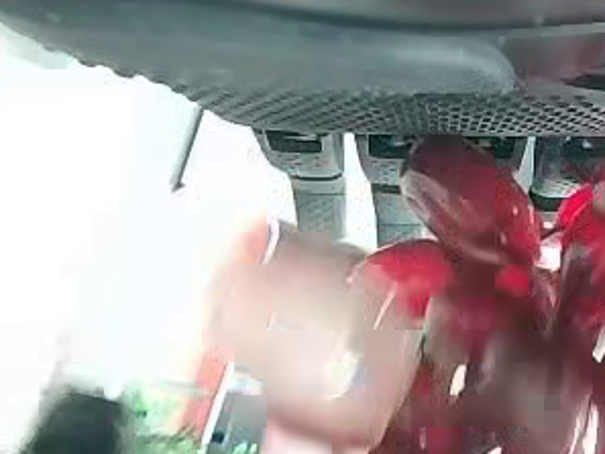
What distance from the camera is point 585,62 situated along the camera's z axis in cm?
6.2

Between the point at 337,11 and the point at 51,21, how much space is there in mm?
26

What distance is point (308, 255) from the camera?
0.121m

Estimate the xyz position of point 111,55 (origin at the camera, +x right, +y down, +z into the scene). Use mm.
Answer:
(-18, -16, 69)

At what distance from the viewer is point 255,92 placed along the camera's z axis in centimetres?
7.8

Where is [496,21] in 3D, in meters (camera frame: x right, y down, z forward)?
(0.018, -0.019, 0.058)

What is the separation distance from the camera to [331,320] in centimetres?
11.0

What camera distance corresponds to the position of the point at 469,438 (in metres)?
0.087

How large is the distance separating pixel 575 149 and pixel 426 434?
6.9cm

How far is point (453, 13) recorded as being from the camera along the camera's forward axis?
5.7 centimetres

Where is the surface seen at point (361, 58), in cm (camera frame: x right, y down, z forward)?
(0.6, -1.6, 6.4)

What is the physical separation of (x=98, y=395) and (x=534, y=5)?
0.311 ft

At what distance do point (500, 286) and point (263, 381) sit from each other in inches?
1.81

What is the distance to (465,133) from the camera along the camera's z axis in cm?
9.6

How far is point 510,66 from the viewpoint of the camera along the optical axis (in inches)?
2.47

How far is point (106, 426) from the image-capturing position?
0.350 feet

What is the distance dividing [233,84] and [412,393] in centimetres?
5.2
